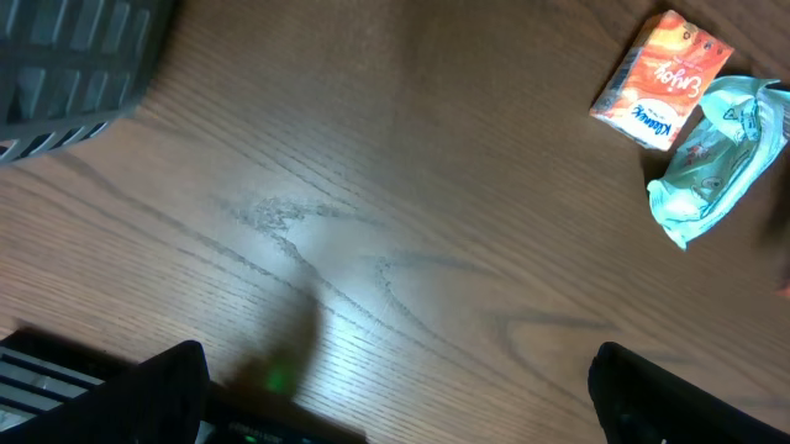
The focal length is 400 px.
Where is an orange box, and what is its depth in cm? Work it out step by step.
Location: (675, 57)
Edges: (625, 58), (695, 103)
Size in the image = √((695 − 625)² + (103 − 58)²) = 83 px
True size ≈ 5.3 cm
Depth = focal length × true size ÷ size in the image = 400 × 5.3 ÷ 83 = 25.5 cm
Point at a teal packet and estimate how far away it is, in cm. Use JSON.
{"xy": [736, 141], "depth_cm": 26.2}
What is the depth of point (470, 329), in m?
0.337
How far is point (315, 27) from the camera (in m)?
0.269
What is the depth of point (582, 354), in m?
0.347
